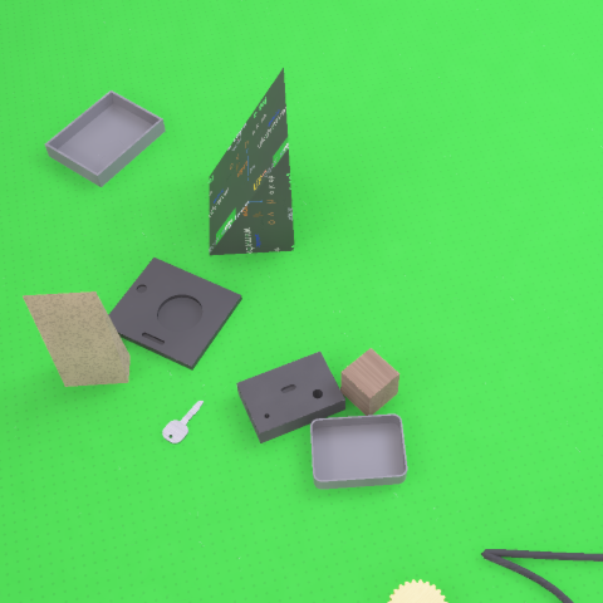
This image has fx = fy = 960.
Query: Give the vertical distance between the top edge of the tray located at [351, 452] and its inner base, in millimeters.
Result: about 16 mm
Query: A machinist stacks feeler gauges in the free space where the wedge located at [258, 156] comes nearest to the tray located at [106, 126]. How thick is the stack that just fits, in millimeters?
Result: about 89 mm
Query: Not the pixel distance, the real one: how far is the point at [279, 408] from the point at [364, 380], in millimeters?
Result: about 86 mm
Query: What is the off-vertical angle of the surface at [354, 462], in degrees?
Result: about 90 deg
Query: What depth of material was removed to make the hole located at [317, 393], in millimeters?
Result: about 13 mm
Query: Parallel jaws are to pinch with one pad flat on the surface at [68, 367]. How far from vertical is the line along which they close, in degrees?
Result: about 90 deg
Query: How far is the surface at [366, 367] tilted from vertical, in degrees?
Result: about 90 deg
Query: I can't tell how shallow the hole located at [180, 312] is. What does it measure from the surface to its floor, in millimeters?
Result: about 5 mm
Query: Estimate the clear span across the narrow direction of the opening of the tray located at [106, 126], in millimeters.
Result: about 77 mm
